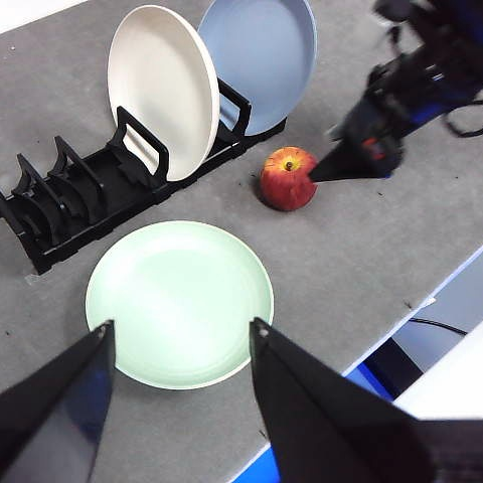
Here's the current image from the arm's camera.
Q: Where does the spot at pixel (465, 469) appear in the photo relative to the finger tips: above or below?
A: below
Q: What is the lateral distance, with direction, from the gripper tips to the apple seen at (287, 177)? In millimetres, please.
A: right by 122 millimeters
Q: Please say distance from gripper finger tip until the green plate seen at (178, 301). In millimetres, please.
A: 379 millimeters
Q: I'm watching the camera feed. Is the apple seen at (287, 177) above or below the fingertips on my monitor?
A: above
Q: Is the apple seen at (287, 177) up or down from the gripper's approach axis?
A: down
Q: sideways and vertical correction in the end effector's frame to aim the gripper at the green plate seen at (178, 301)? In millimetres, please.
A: left by 6 millimeters, down by 169 millimeters
